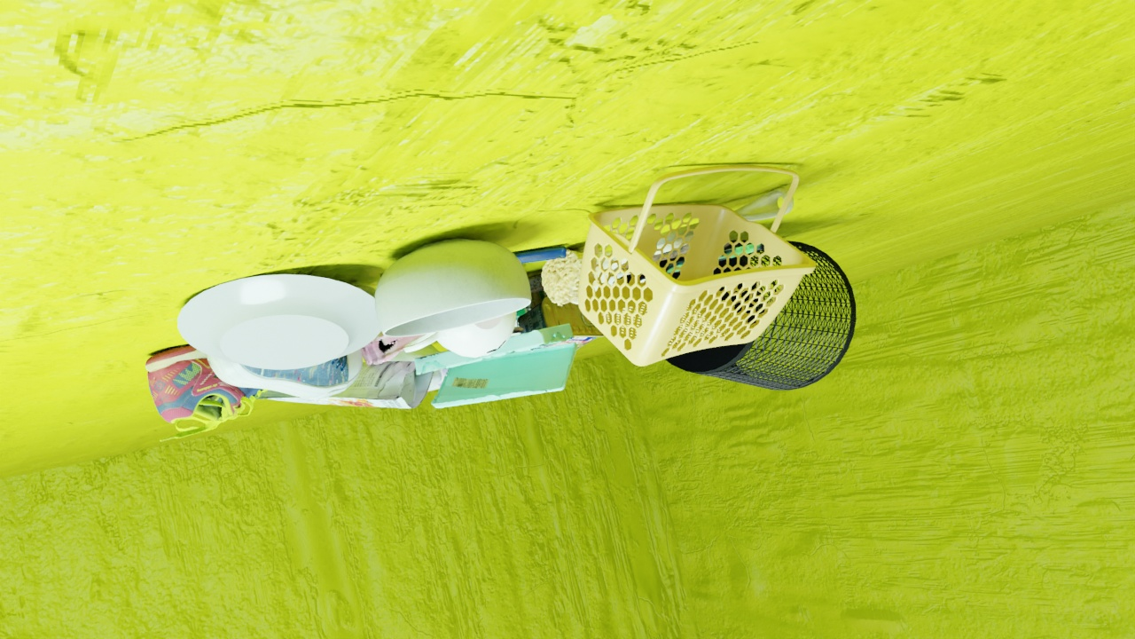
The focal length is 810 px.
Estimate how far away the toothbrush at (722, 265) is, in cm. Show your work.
Opposite edges: (648, 258), (782, 259)
Real span parallel to the image plane ≈ 15.7 cm
Apparent span = √((782 − 648)² + (259 − 258)²) = 134 px
Distance = focal length × real span / apparent span = 810 × 15.7 / 134 = 94.9 cm
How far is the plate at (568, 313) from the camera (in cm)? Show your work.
Opposite edges: (518, 328), (596, 328)
Real span parallel to the image plane ≈ 11.0 cm
Apparent span = 596 − 518 = 78 px
Distance = focal length × real span / apparent span = 810 × 11.0 / 78 = 114.2 cm
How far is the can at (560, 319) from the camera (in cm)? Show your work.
Opposite edges: (522, 315), (602, 335)
Real span parallel to the image plane ≈ 10.0 cm
Apparent span = √((602 − 522)² + (335 − 315)²) = 82 px
Distance = focal length × real span / apparent span = 810 × 10.0 / 82 = 98.8 cm
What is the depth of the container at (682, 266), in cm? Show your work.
Opposite edges: (579, 266), (815, 266)
Real span parallel to the image plane ≈ 20.6 cm
Apparent span = 815 − 579 = 236 px
Distance = focal length × real span / apparent span = 810 × 20.6 / 236 = 70.7 cm
